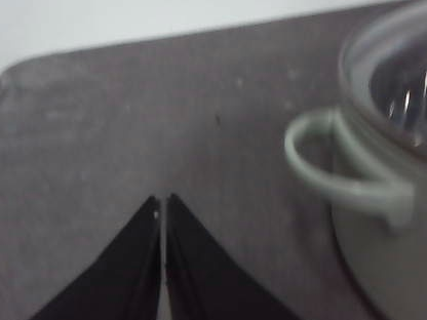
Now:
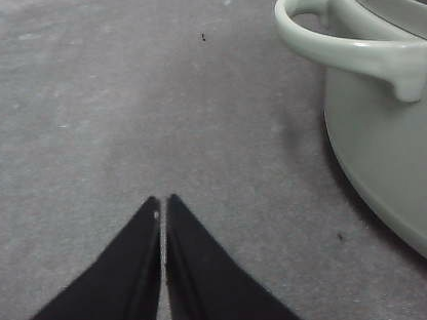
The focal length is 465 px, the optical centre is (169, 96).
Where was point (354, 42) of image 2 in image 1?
[351, 185]
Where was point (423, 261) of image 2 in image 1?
out of view
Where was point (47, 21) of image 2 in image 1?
[72, 97]
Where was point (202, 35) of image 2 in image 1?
[217, 117]
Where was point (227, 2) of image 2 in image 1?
[239, 83]
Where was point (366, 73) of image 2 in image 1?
[362, 207]
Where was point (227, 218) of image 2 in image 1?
hidden
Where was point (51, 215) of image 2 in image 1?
hidden
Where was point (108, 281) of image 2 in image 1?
on the gripper
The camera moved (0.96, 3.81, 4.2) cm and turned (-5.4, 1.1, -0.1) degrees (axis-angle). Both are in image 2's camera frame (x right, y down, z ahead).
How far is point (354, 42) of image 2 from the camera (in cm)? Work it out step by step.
Same point in image 1: (351, 185)
Lens distortion: small
With the camera's turn undone = (351, 185) rotated by (5.4, -1.1, 0.1) degrees = (338, 140)
Disparity in y = 140 - 42 = 98 px
Pixels from centre = 140 - 96 = 44 px
Depth = (focal length × move down - pixels from centre × move ahead) / disparity = (465 × 3.81 - 44 × 4.2) / 98 = (1771.65 - 184.8) / 98 = 1586.85 / 98 = 16.2 cm
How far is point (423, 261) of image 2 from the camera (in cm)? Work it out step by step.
Same point in image 1: out of view, so can't triangulate
Estimated depth ≈ 23.2 cm
